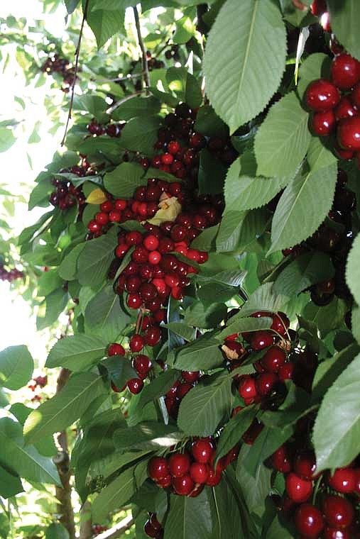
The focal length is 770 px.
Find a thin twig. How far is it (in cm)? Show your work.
Position in the image: (142, 48)
Edges: (135, 6), (148, 87)
Span in the image = √((148 − 135)² + (87 − 6)²) = 82 px
Real span ≈ 12.9 cm
Depth = focal length × real span ÷ span in the image = 770 × 12.9 ÷ 82 = 121.1 cm
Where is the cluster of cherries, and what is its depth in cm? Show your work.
Position in the image: (191, 468)
Edges: (151, 479), (238, 454)
Span in the image = √((238 − 151)² + (479 − 454)²) = 91 px
Real span ≈ 7.8 cm
Depth = focal length × real span ÷ span in the image = 770 × 7.8 ÷ 91 = 66.0 cm
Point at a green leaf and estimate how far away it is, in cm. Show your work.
Position in the image: (303, 207)
Edges: (272, 252), (334, 163)
Span in the image = √((334 − 272)² + (252 − 163)²) = 108 px
Real span ≈ 8.4 cm
Depth = focal length × real span ÷ span in the image = 770 × 8.4 ÷ 108 = 59.9 cm
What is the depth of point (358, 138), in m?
0.531
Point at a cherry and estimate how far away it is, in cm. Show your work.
Position in the image: (322, 96)
Edges: (305, 96), (339, 95)
Span in the image = √((339 − 305)² + (96 − 95)²) = 34 px
Real span ≈ 2.4 cm
Depth = focal length × real span ÷ span in the image = 770 × 2.4 ÷ 34 = 54.4 cm
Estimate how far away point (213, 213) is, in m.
0.831
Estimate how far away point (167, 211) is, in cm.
85.9
